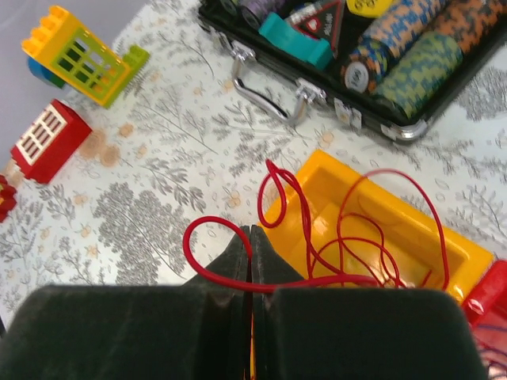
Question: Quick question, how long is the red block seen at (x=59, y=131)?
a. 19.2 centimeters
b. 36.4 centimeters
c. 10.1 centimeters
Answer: c

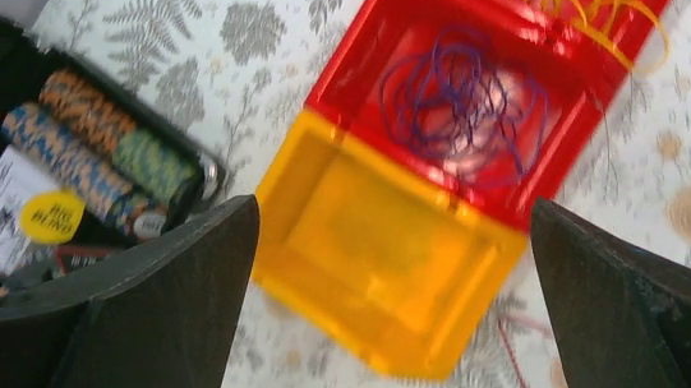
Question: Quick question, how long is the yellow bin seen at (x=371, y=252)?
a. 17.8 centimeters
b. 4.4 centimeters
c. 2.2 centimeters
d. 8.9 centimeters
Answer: a

